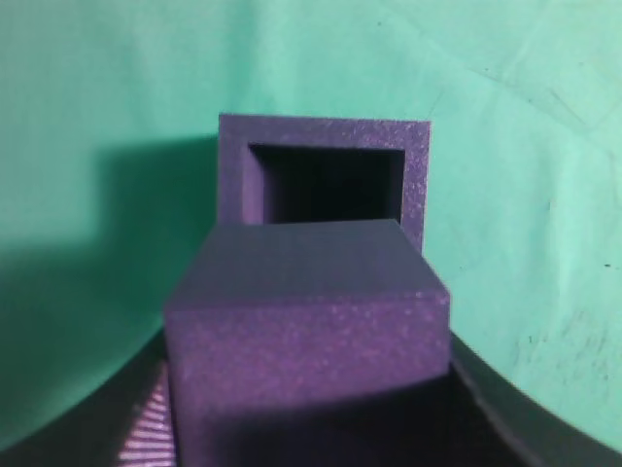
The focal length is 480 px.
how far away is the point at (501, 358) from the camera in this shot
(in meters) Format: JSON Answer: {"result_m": 0.269}
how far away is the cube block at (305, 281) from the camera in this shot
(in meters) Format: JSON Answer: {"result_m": 0.100}
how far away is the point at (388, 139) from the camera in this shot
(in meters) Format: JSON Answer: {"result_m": 0.146}
